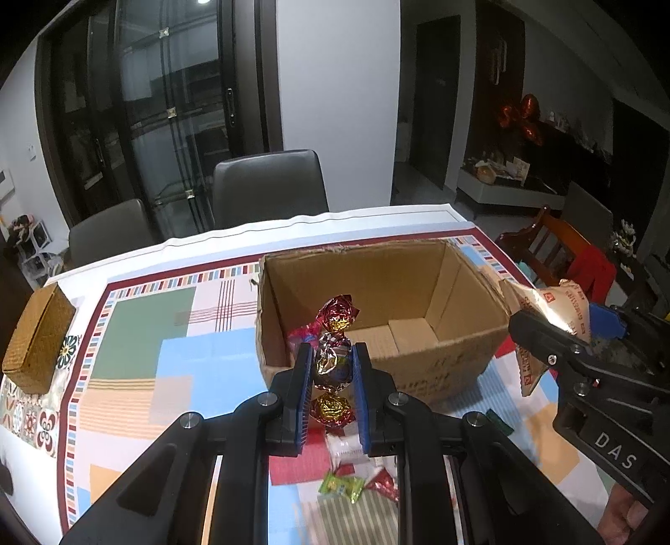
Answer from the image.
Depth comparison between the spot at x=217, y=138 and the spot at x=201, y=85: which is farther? The spot at x=217, y=138
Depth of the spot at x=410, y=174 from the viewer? 293.6 cm
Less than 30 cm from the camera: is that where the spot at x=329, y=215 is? No
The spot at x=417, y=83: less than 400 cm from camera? Yes
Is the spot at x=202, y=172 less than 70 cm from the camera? No
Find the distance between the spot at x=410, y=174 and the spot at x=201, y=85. 266.0 cm
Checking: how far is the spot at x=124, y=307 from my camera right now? 41.8 cm
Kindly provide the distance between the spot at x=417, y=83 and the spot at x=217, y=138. 281.1 cm
